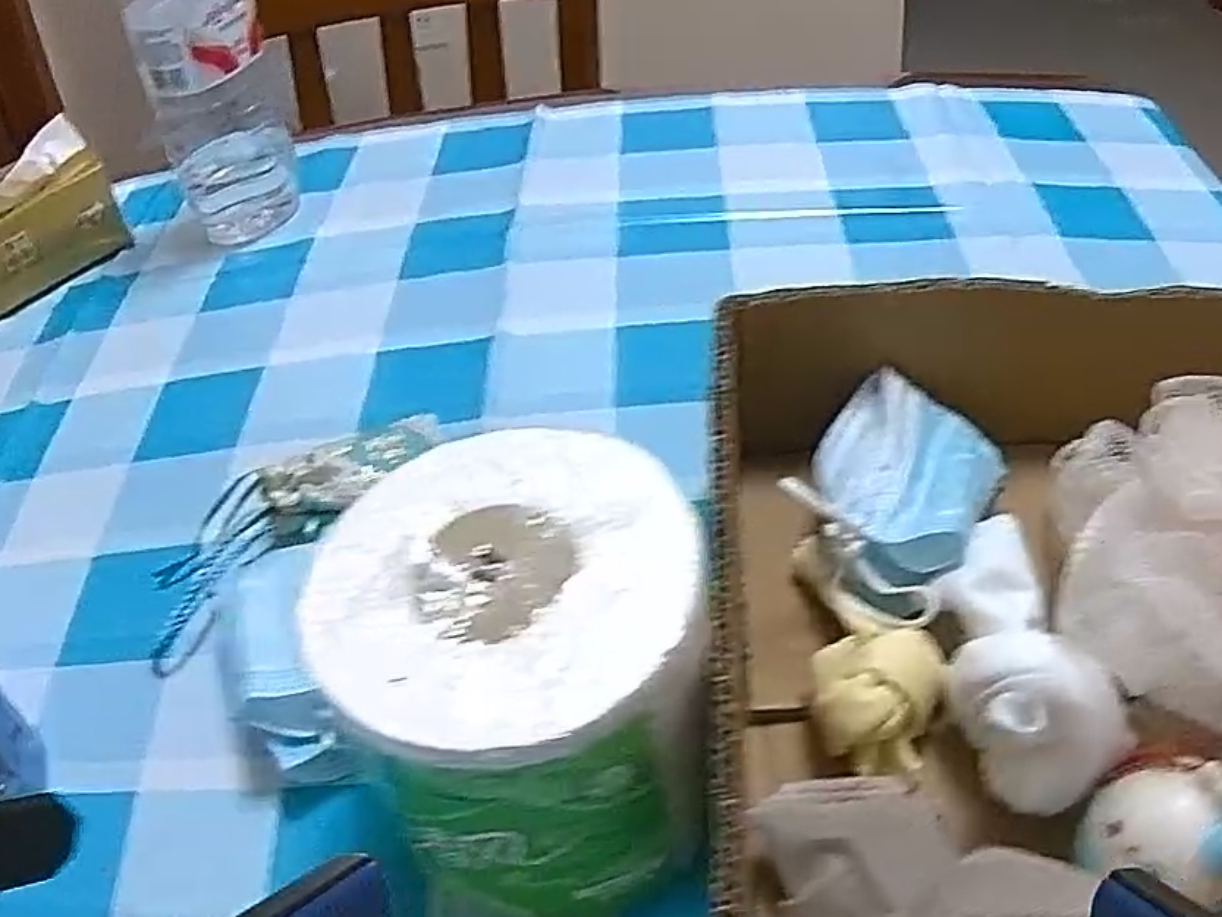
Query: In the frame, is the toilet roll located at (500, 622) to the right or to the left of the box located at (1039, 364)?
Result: Left
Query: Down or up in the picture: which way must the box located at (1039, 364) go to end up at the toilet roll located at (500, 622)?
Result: Down
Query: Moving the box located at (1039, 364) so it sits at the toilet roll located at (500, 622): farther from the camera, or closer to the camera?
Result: Closer
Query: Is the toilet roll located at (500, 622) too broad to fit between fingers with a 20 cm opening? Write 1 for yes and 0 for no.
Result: 0
